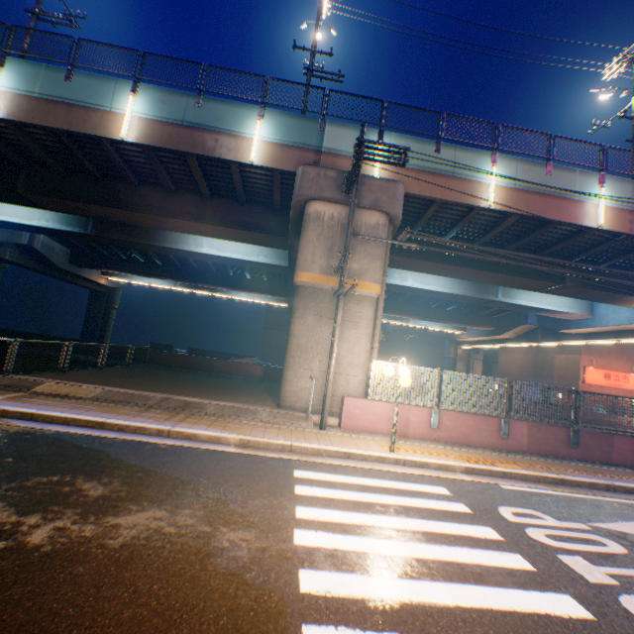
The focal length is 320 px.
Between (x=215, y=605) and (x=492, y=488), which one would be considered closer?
(x=215, y=605)

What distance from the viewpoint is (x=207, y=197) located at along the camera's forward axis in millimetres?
15672

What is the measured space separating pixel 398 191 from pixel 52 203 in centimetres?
1698

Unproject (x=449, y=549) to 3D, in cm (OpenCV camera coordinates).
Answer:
(179, 315, 430)

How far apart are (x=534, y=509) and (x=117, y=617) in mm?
6967

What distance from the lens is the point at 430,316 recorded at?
110ft

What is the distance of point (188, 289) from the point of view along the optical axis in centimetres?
3759

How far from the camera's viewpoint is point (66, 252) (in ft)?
100

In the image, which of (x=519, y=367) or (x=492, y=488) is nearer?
(x=492, y=488)

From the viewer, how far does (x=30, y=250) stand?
1076 inches

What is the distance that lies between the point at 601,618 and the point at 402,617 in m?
2.28

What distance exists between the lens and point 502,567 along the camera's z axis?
13.3 feet

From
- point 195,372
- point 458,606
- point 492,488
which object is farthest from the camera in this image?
point 195,372

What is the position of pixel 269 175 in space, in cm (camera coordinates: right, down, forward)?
(-204, -612, 1373)

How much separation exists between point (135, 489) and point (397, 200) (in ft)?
38.9

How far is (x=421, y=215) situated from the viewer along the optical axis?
15.2m

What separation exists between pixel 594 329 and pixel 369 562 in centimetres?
2782

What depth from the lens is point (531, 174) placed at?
13.8 m

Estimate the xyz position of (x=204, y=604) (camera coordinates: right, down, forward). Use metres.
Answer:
(-1.00, 2.56, 2.82)

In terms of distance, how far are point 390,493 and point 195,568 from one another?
3.80 metres

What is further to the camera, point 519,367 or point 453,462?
point 519,367

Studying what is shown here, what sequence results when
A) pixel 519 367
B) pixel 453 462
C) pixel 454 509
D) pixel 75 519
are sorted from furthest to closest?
pixel 519 367 → pixel 453 462 → pixel 454 509 → pixel 75 519

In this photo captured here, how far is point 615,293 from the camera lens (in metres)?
17.4
